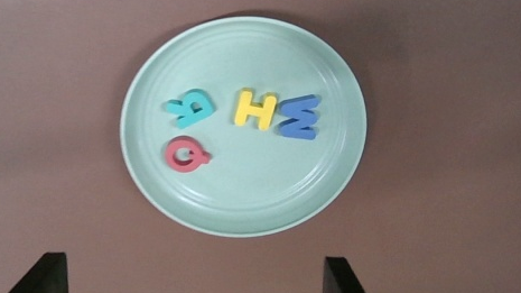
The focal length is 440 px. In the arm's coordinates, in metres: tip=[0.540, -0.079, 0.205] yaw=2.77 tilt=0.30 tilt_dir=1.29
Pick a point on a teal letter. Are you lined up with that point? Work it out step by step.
Teal letter: pixel (189, 107)
Spot straight below the gripper: (203, 94)
Offset right in the picture ≈ -0.012 m
Offset up in the picture ≈ -0.010 m
Picture right, in the arm's axes = (cos(yaw), sin(yaw)) = (cos(2.77), sin(2.77)) = (-0.932, 0.363)
Picture up, in the arm's axes = (-sin(yaw), cos(yaw)) = (-0.363, -0.932)
Move = offset right × picture right + offset up × picture up = -0.012 × (-0.932, 0.363) + (-0.010) × (-0.363, -0.932) = (0.015, 0.005) m
New position = tip + move = (0.540, -0.079) + (0.015, 0.005) = (0.555, -0.074) m
Distance to move = √(0.015² + 0.005²) = 0.016 m
Lined up (within 0.02 m)? 0.016 < 0.02, so yes
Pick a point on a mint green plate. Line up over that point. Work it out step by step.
Mint green plate: pixel (244, 195)
Spot straight below the gripper: (203, 94)
Offset right in the picture ≈ 0.034 m
Offset up in the picture ≈ -0.103 m
Picture right, in the arm's axes = (cos(yaw), sin(yaw)) = (cos(2.77), sin(2.77)) = (-0.932, 0.363)
Picture up, in the arm's axes = (-sin(yaw), cos(yaw)) = (-0.363, -0.932)
Move = offset right × picture right + offset up × picture up = 0.034 × (-0.932, 0.363) + (-0.103) × (-0.363, -0.932) = (0.006, 0.108) m
New position = tip + move = (0.540, -0.079) + (0.006, 0.108) = (0.546, 0.029) m
Distance to move = √(0.006² + 0.108²) = 0.108 m
Already lined up (within 0.02 m)? 0.108 ≥ 0.02, so no
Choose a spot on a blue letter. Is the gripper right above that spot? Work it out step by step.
Blue letter: pixel (299, 117)
Spot straight below the gripper: (203, 94)
Offset right in the picture ≈ 0.080 m
Offset up in the picture ≈ -0.023 m
Picture right, in the arm's axes = (cos(yaw), sin(yaw)) = (cos(2.77), sin(2.77)) = (-0.932, 0.363)
Picture up, in the arm's axes = (-sin(yaw), cos(yaw)) = (-0.363, -0.932)
Move = offset right × picture right + offset up × picture up = 0.080 × (-0.932, 0.363) + (-0.023) × (-0.363, -0.932) = (-0.066, 0.050) m
New position = tip + move = (0.540, -0.079) + (-0.066, 0.050) = (0.474, -0.029) m
Distance to move = √((-0.066)² + 0.050²) = 0.083 m
Lined up (within 0.02 m)? 0.083 ≥ 0.02, so no
